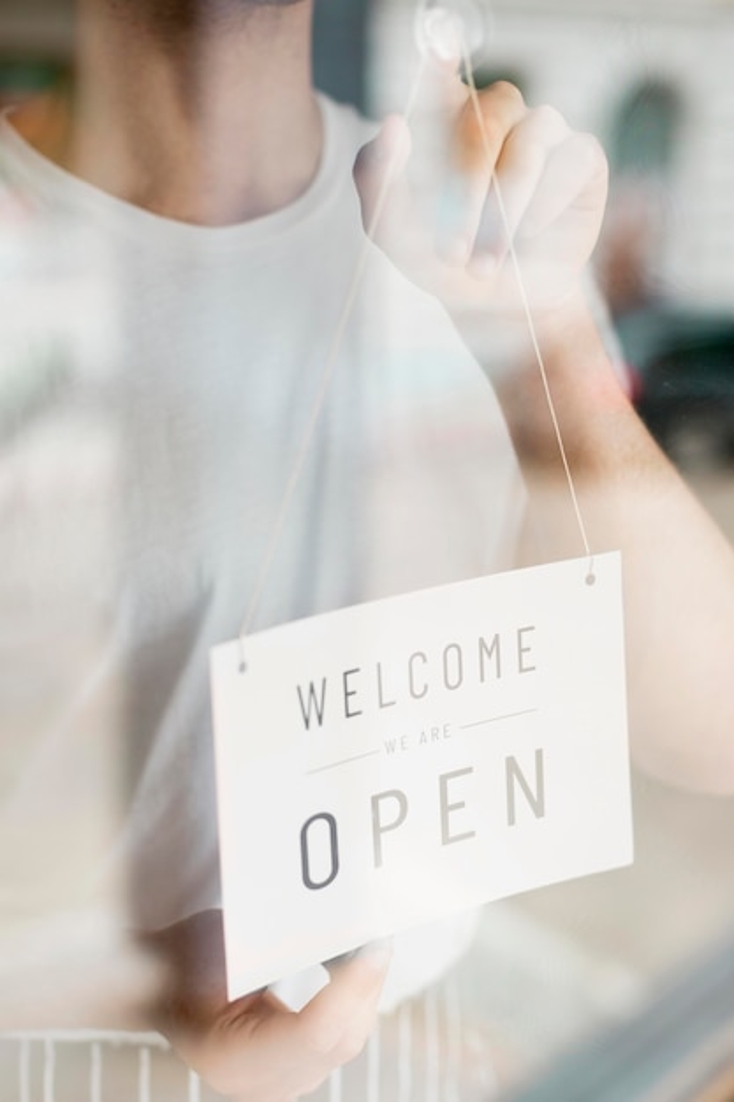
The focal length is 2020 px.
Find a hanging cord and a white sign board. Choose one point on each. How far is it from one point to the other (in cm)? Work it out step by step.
Hanging cord: pixel (340, 338), depth ~ 89.3 cm
White sign board: pixel (416, 759), depth ~ 91.7 cm
Difference across the image ~ 19.1 cm
Depth difference = 91.7 - 89.3 = 2.4 cm
Total distance = sqrt(difference across the image**2 + depth difference**2) = sqrt(19.1**2 + 2.4**2) = 19.3 cm
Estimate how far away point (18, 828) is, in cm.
82.5
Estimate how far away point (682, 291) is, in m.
1.05
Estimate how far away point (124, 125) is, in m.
0.81
